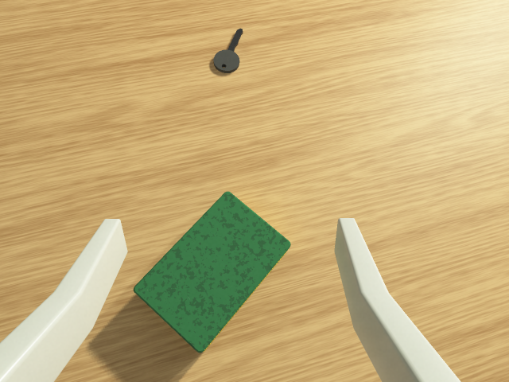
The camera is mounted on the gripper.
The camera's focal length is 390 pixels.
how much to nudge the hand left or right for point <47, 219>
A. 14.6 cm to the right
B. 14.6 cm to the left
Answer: B. 14.6 cm to the left
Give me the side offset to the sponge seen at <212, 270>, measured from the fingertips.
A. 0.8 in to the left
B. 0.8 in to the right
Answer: A. 0.8 in to the left
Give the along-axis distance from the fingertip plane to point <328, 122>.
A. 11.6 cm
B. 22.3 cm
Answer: B. 22.3 cm
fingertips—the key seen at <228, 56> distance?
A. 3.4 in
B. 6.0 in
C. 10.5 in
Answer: C. 10.5 in
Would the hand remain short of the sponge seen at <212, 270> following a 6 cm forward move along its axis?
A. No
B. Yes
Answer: B. Yes
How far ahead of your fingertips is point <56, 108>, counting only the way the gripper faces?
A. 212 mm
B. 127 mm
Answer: A. 212 mm
